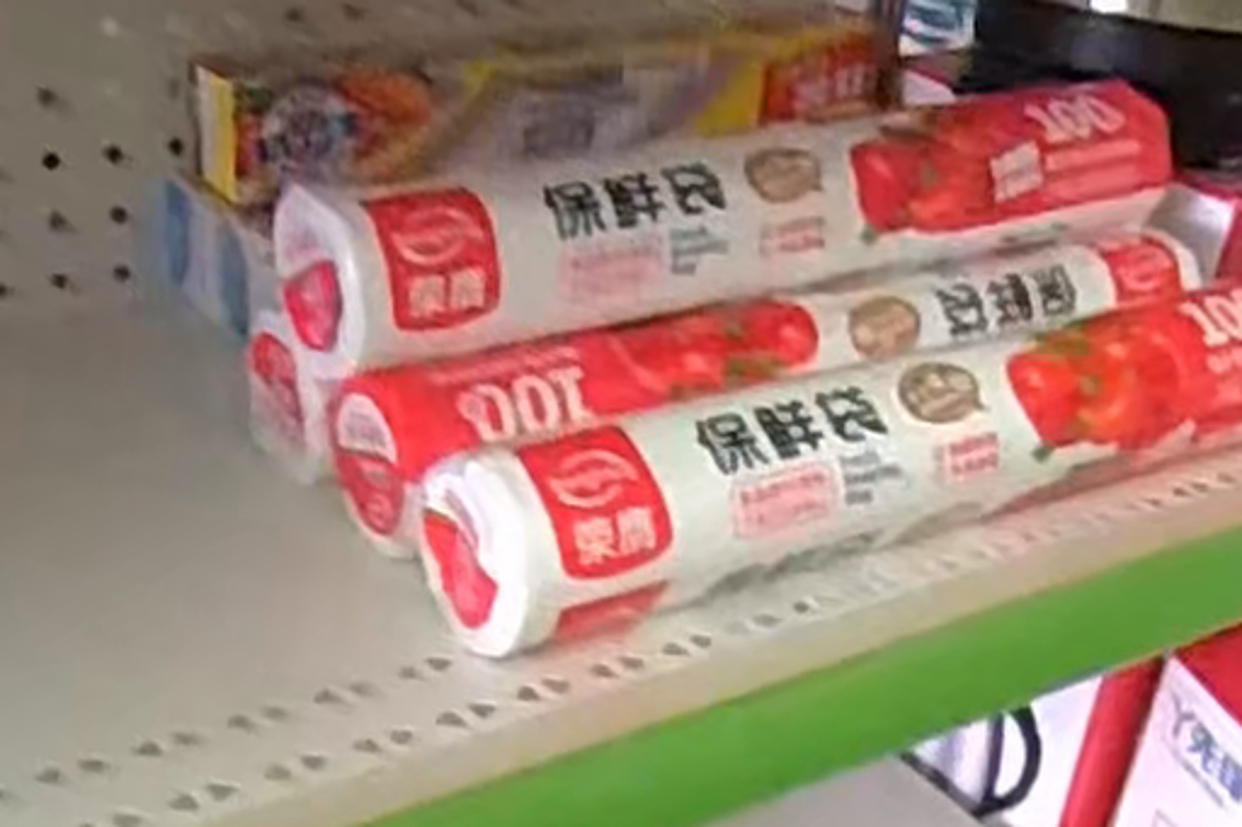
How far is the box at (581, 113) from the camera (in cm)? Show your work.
Edges: (195, 138), (878, 88)
Actual size ≈ 28.8 cm
Apparent size = √((878 - 195)² + (138 - 88)²) = 685 px
Focal length ≈ 1750 px
Distance = focal length · actual size / apparent size = 1750 · 28.8 / 685 = 73.6 cm
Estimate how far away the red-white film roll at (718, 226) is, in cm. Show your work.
Edges: (278, 289), (1170, 168)
Actual size ≈ 30.9 cm
Apparent size = √((1170 - 278)² + (289 - 168)²) = 900 px
Distance = focal length · actual size / apparent size = 1750 · 30.9 / 900 = 60.1 cm
